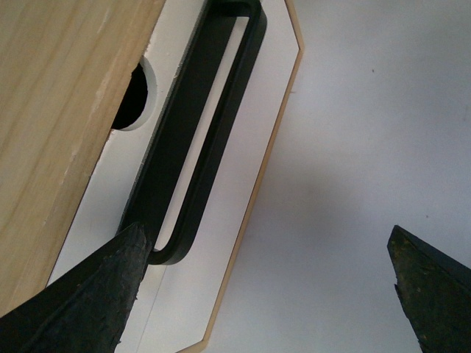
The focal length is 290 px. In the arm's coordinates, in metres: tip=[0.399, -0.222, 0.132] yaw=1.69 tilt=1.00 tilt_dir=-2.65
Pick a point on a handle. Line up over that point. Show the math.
Handle: at (163, 169)
Spot straight below the gripper: (349, 274)
Error right in the picture ≈ -0.067 m
Error up in the picture ≈ 0.044 m
Picture right, in the arm's axes = (cos(yaw), sin(yaw)) = (cos(1.69), sin(1.69)) = (-0.119, 0.993)
Picture up, in the arm's axes = (-sin(yaw), cos(yaw)) = (-0.993, -0.119)
Move = error right × picture right + error up × picture up = -0.067 × (-0.119, 0.993) + 0.044 × (-0.993, -0.119) = (-0.036, -0.072) m
Target = tip + move = (0.399, -0.222) + (-0.036, -0.072) = (0.363, -0.294) m
Distance to move = √((-0.036)² + (-0.072)²) = 0.080 m
Lined up before the move (within 0.02 m)? 0.080 ≥ 0.02, so no
